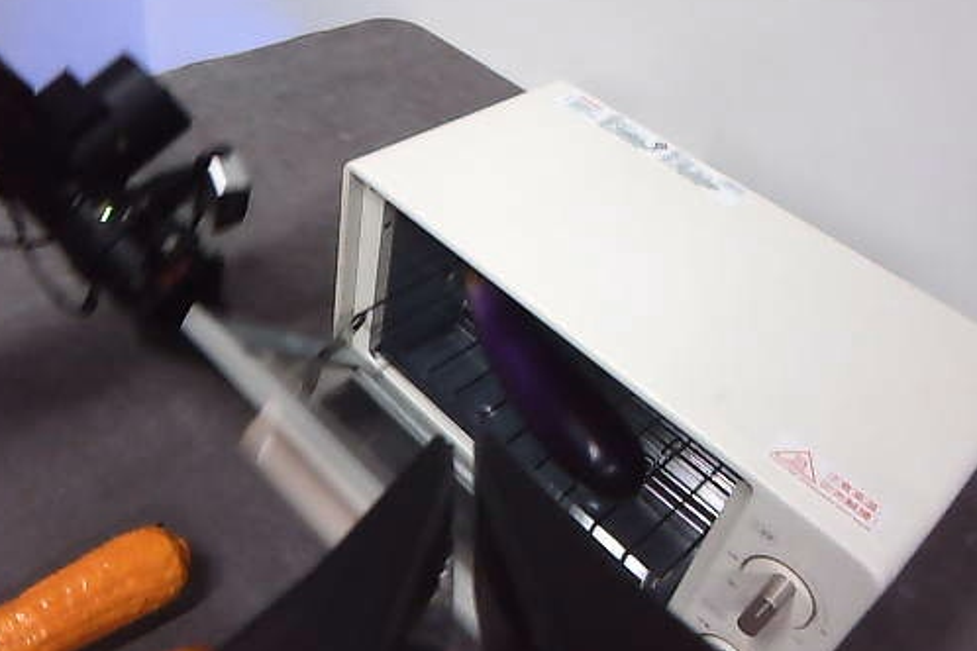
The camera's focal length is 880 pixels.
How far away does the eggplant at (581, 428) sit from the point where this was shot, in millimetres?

Roughly 541 millimetres from the viewpoint.

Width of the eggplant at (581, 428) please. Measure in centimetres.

I'd estimate 4.7 centimetres.

